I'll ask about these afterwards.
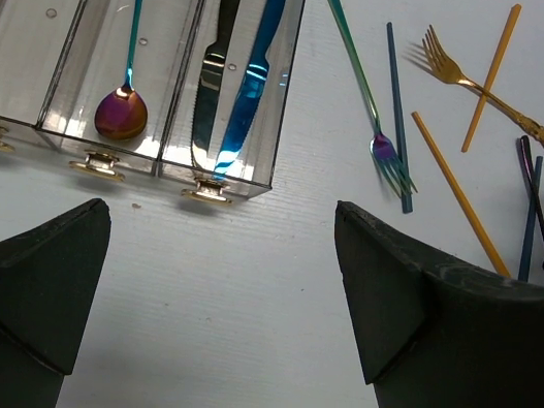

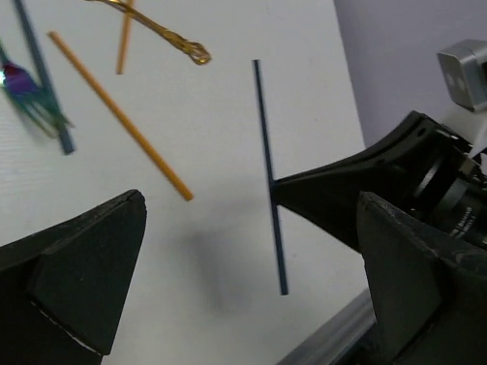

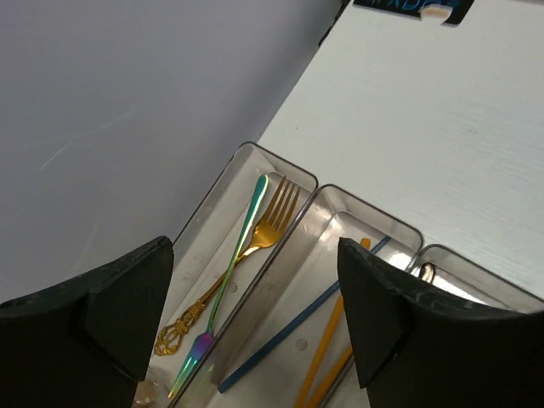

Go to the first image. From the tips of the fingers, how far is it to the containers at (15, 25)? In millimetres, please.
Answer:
279
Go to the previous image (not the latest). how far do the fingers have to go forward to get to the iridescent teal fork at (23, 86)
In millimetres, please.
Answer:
127
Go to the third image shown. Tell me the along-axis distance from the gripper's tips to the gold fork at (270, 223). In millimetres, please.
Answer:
98
